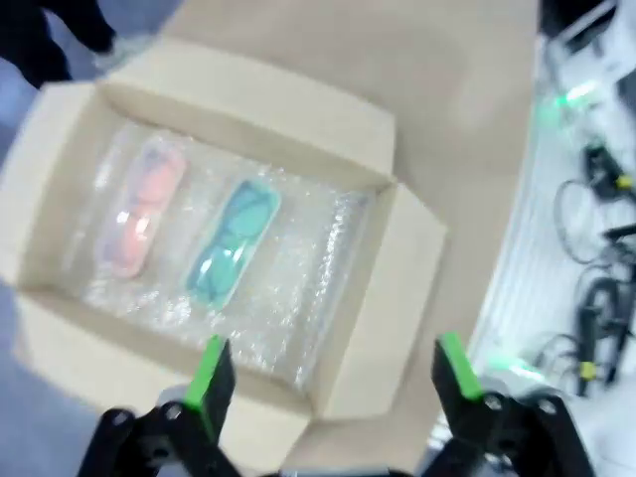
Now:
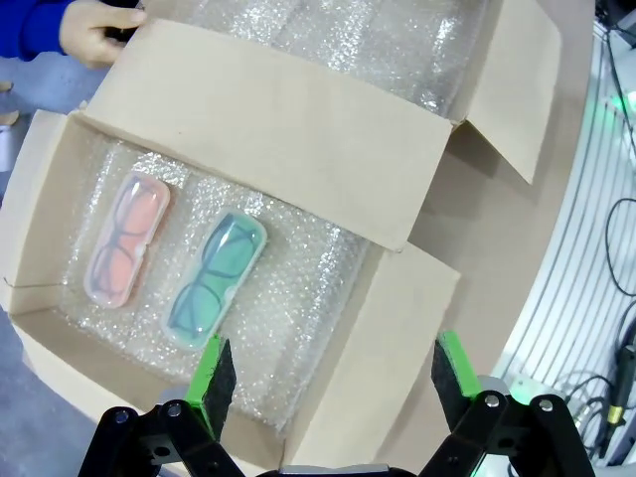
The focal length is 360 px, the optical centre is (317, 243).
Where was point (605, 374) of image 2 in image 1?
[569, 332]
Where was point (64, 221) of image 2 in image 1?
[76, 190]
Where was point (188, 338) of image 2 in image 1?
[206, 299]
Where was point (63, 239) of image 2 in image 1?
[72, 210]
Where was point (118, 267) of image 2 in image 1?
[132, 236]
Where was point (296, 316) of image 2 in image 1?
[309, 272]
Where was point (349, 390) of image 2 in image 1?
[376, 319]
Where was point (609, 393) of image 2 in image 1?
[577, 349]
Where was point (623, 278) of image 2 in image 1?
[574, 249]
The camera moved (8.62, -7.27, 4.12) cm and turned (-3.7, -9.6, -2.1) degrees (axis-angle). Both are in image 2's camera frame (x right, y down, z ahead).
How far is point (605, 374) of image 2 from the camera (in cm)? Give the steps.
Match in image 1: (569, 332)
Lens distortion: too large to triangulate
Depth by eye: about 51.9 cm
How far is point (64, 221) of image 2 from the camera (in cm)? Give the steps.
Match in image 1: (76, 190)
Lens distortion: too large to triangulate
Depth by eye: about 36.8 cm
